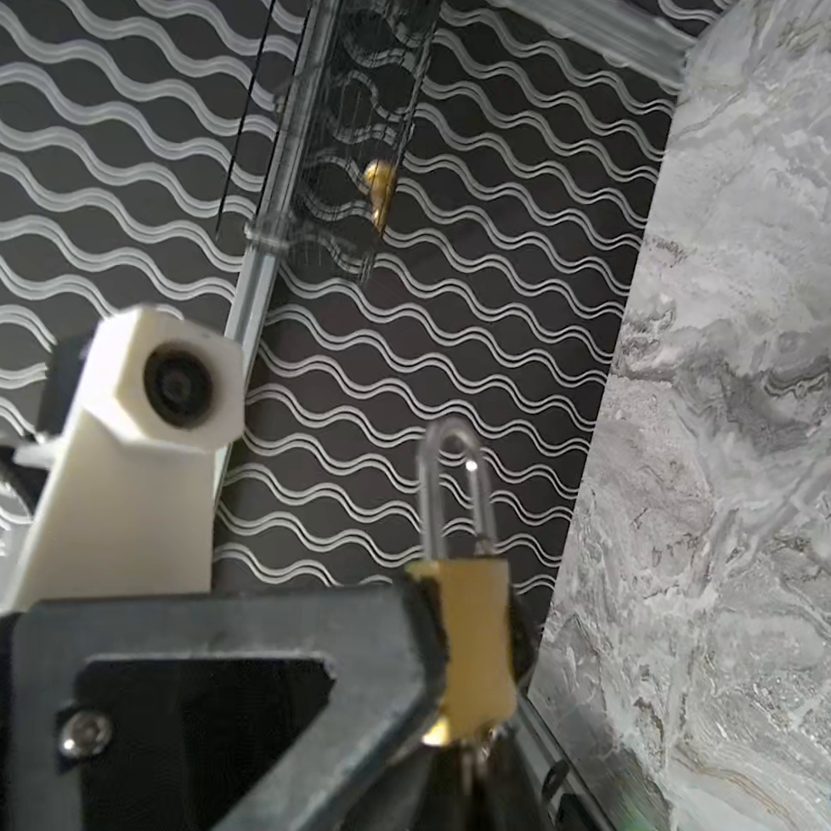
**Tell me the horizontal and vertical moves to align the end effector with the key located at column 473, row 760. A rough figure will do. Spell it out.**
Zero centimetres right and one centimetre up.

